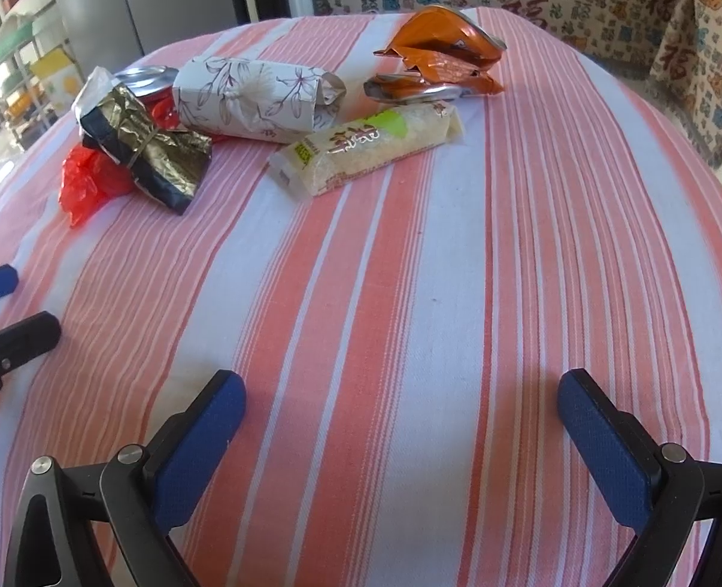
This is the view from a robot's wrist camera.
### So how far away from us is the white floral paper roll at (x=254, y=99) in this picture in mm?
146 mm

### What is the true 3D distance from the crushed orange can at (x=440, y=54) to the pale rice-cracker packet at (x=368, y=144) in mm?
61 mm

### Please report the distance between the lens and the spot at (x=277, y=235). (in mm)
147 mm

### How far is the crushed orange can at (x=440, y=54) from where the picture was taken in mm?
147 mm

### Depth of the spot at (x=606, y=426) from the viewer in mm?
70 mm

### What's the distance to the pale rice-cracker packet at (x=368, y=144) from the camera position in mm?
150 mm

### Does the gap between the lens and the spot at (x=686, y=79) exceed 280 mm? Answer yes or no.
yes

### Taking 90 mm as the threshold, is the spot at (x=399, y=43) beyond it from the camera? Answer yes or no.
yes

